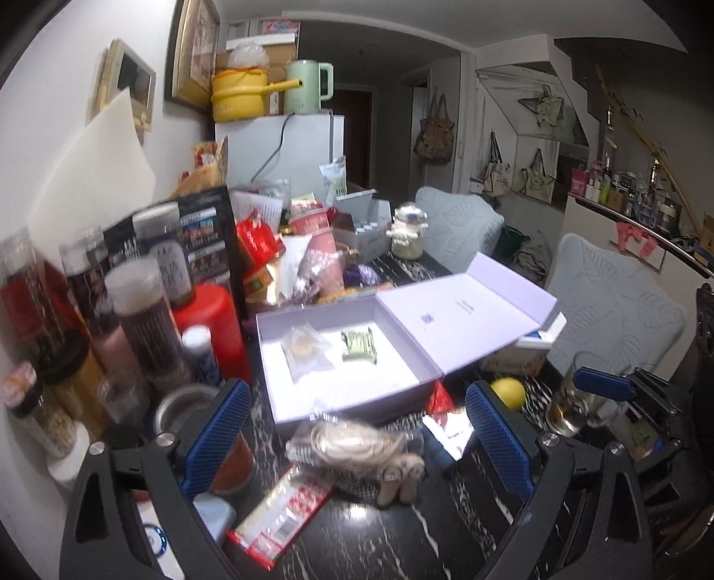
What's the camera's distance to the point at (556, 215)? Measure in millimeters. 1746 mm
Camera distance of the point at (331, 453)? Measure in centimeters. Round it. 23 cm
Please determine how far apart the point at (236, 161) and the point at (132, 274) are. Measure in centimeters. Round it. 91 cm
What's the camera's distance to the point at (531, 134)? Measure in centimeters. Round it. 185 cm
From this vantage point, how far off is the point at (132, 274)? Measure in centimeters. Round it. 19 cm
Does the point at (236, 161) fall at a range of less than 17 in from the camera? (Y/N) N
